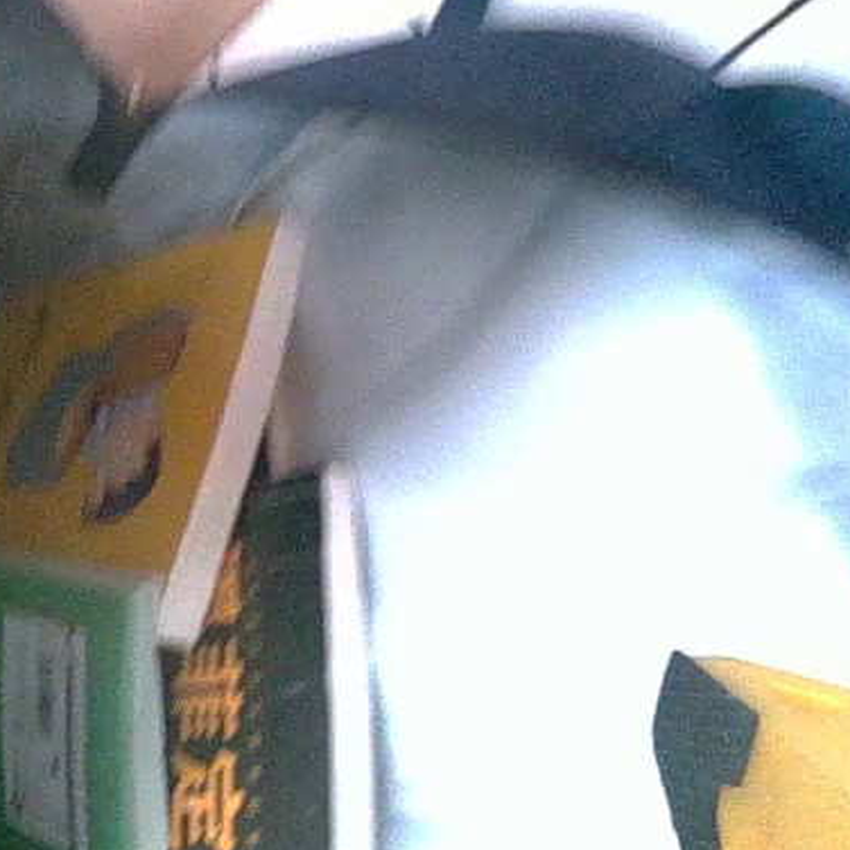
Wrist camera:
In standard image pixel coordinates, would the check x(the orange-yellow book at (102,414)) > x(the black book at (263,735)) pass? Format: JSON Answer: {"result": "no"}
Suppose the frame gets spun around a half turn. Would the black book at (263,735) then be to the left or right of the green book at (25,710)? Format: JSON Answer: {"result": "left"}
Sliding the green book at (25,710) straight sideways out of the frame, which way is the longer trip, left or right? Format: JSON Answer: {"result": "right"}
